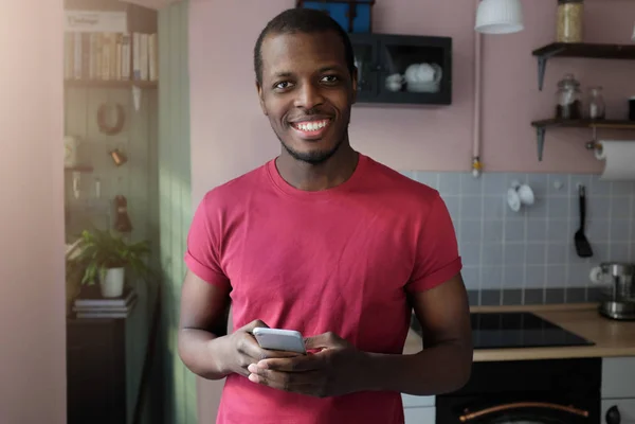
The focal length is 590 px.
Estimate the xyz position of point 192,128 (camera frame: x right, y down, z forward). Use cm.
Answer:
(-49, -32, 232)

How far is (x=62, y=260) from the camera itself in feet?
6.19

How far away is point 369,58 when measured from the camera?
2.22 m

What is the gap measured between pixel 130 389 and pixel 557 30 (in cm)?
279

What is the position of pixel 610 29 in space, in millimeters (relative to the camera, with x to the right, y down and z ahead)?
(1221, -762, 2477)

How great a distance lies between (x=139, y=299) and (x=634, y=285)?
2.45m

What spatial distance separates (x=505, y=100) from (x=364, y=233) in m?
1.65

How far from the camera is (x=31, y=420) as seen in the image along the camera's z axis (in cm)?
176

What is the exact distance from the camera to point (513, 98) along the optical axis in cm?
246

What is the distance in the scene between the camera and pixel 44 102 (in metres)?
1.77

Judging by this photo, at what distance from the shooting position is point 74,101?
10.5 feet

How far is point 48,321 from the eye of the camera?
5.98 feet

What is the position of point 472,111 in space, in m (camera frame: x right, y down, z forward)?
(0.64, -0.41, 2.44)

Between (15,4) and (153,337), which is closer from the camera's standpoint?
(15,4)

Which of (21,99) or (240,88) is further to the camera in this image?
(240,88)

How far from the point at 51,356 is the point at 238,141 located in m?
1.02

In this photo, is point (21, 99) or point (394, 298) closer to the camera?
point (394, 298)

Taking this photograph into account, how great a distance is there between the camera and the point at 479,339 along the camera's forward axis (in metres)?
2.00

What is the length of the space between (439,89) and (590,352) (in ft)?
3.50

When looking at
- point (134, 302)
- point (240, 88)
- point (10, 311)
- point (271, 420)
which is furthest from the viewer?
point (134, 302)

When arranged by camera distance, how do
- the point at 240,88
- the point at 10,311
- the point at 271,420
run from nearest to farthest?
the point at 271,420 < the point at 10,311 < the point at 240,88

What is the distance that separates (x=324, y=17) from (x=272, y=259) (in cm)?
44

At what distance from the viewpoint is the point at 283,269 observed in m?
1.05
